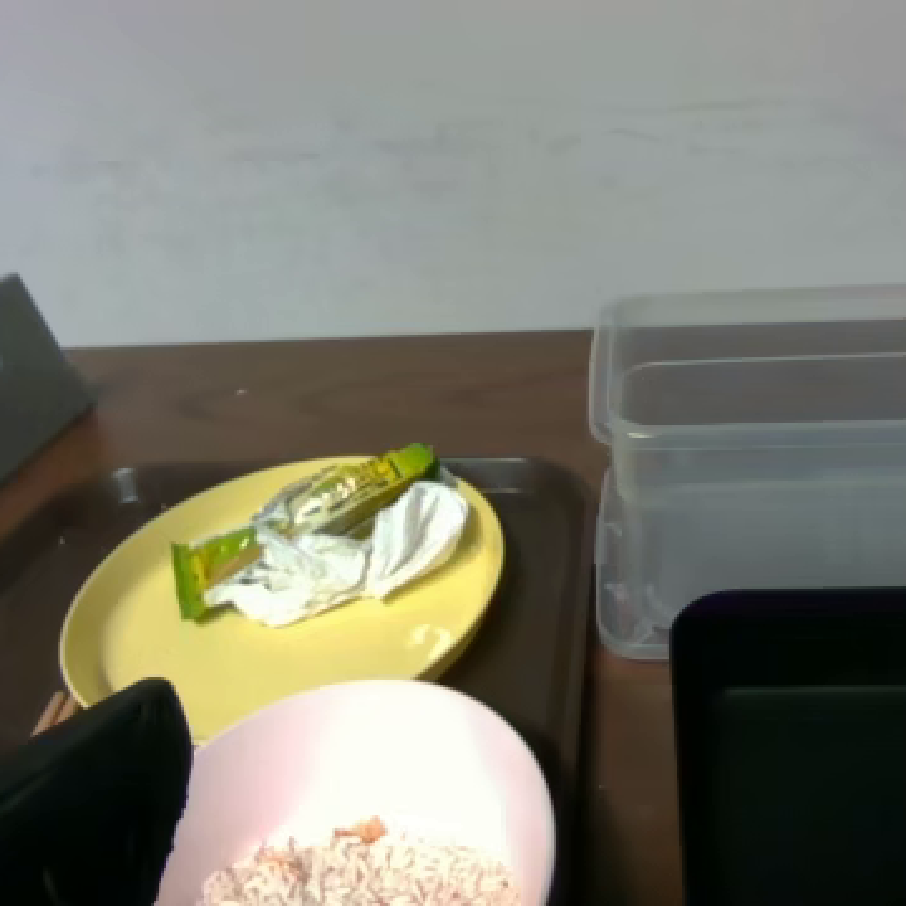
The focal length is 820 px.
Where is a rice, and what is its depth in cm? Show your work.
Location: (376, 866)
Edges: (240, 861), (502, 861)
Size in pixels = 502 - 240 = 262 px
Physical size: about 8.1 cm
Distance from the camera = focal length * physical size / size in pixels = 820 * 8.1 / 262 = 25.4 cm
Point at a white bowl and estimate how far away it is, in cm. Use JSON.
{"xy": [388, 751], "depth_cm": 26.6}
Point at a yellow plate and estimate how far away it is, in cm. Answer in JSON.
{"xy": [232, 663], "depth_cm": 33.6}
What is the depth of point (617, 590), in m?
0.35
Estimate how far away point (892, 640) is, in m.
0.30
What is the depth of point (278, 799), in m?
0.26
